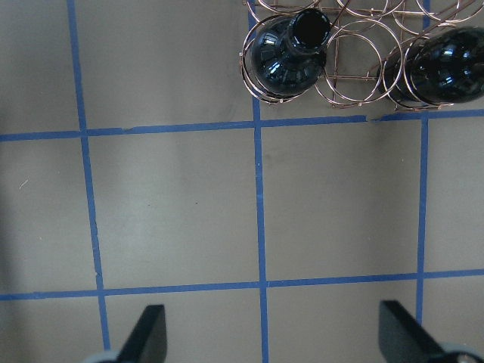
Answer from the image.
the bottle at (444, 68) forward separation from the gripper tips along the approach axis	18 centimetres
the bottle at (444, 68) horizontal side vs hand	right
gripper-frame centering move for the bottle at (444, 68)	right: 18 centimetres, up: 15 centimetres
